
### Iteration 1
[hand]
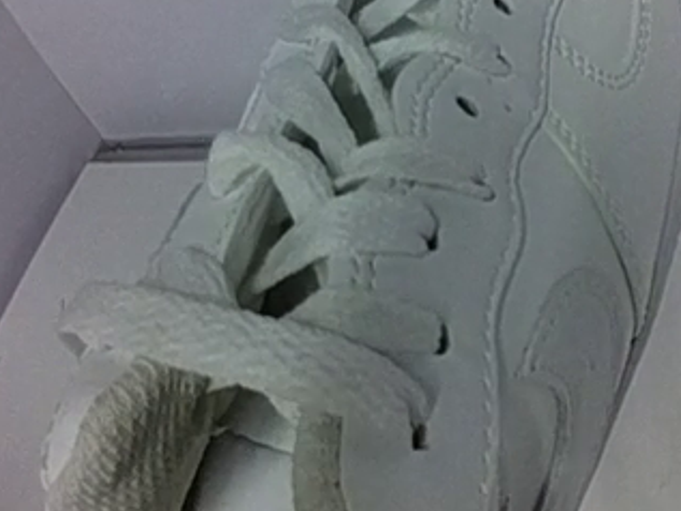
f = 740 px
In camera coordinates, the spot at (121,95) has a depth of 88.9 cm.
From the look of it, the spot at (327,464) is 7.1 cm from the camera.

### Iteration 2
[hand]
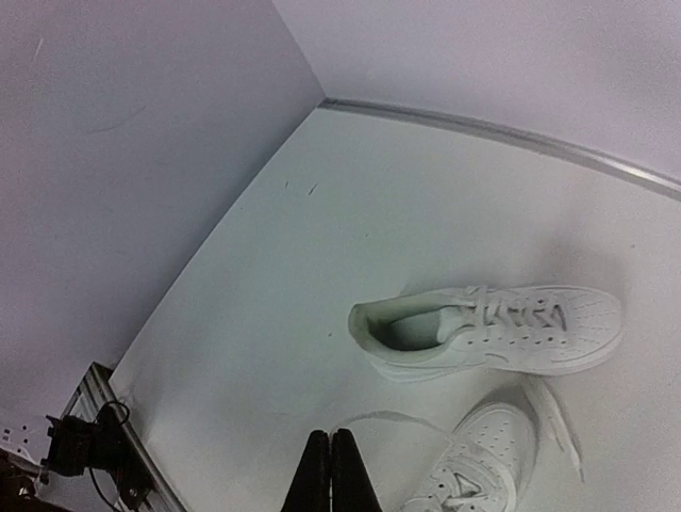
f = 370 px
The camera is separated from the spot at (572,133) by 44.5 cm.
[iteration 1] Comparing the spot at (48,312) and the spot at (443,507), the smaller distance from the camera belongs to the spot at (443,507).
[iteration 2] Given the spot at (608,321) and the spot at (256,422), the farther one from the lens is the spot at (256,422).

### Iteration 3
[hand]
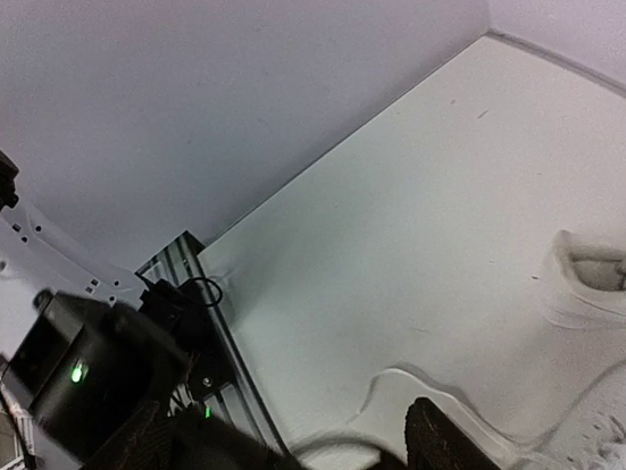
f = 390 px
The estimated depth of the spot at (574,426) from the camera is 30.4 cm.
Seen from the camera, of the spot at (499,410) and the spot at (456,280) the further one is the spot at (456,280).
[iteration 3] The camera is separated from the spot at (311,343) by 48.7 cm.
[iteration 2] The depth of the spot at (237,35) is 59.2 cm.

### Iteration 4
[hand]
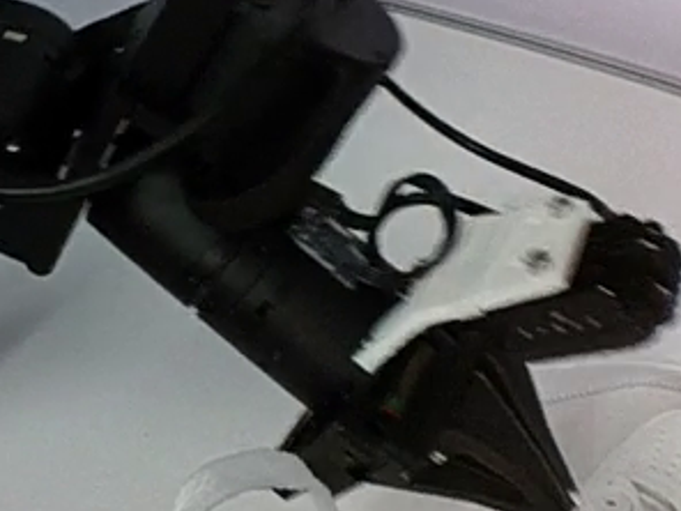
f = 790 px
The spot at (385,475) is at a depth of 27.6 cm.
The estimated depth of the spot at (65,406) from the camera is 54.3 cm.
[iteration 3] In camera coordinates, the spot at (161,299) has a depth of 44.4 cm.

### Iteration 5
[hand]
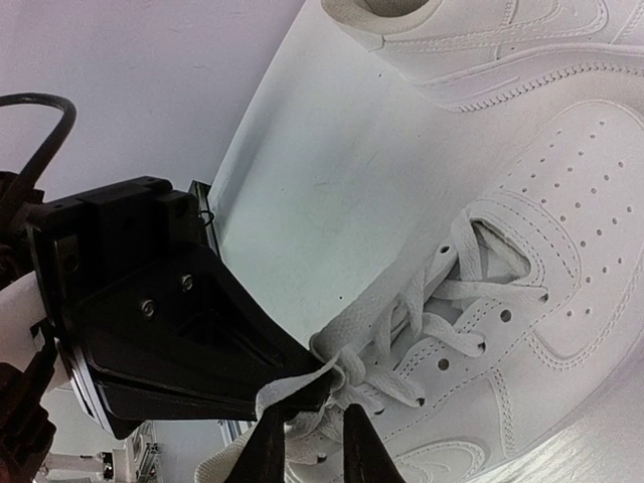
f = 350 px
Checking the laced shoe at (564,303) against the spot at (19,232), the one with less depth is the laced shoe at (564,303).
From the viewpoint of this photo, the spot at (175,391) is 10.0 cm away.
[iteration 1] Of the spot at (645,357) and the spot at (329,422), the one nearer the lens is the spot at (329,422).
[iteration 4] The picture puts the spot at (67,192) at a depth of 22.4 cm.
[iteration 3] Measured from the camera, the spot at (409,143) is 60.3 cm away.
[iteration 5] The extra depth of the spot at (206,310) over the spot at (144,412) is 3.1 cm.
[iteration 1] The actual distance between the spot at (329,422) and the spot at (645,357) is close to 46.0 cm.
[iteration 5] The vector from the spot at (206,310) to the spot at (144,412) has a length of 4.9 cm.
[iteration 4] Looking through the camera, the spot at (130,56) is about 21.3 cm away.
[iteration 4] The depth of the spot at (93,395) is 55.1 cm.
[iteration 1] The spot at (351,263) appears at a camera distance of 8.5 cm.
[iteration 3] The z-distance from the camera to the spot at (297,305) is 52.8 cm.
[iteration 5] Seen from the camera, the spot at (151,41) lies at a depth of 48.9 cm.
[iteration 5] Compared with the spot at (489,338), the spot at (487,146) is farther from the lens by 9.3 cm.
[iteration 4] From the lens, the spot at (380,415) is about 23.5 cm away.
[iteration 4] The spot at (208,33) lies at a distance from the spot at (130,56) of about 2.5 cm.
